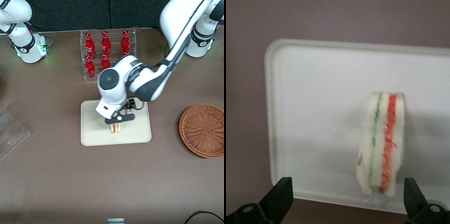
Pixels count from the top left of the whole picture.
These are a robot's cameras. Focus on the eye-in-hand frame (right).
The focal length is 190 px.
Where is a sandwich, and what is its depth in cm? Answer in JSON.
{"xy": [382, 144], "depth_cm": 23.2}
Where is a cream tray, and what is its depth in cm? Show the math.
Pixel: (313, 97)
Opposite edges: (384, 210), (394, 45)
Span in pixels = sqrt((394 - 384)^2 + (210 - 45)^2) = 165 px
True span ≈ 27.5 cm
Depth = focal length * true span / span in pixels = 190 * 27.5 / 165 = 31.7 cm
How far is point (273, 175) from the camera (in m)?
0.340
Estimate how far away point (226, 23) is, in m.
0.292
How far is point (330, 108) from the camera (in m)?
0.303
